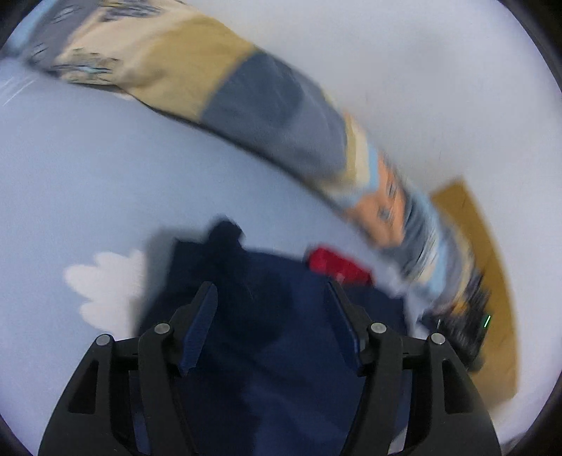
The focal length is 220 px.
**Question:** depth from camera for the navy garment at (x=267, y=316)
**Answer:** ~21.3cm

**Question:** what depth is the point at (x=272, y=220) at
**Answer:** ~30.5cm

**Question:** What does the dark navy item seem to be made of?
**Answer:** Soft fabric

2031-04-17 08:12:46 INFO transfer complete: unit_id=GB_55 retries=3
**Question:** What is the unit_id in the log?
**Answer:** The unit_id in the log is GB_55.

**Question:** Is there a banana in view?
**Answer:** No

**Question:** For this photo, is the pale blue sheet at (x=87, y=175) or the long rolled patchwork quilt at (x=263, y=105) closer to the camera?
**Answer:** The pale blue sheet

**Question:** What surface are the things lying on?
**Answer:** A pale bluish sheet, likely on a bed

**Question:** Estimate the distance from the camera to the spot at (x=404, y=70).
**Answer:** ~52.9cm

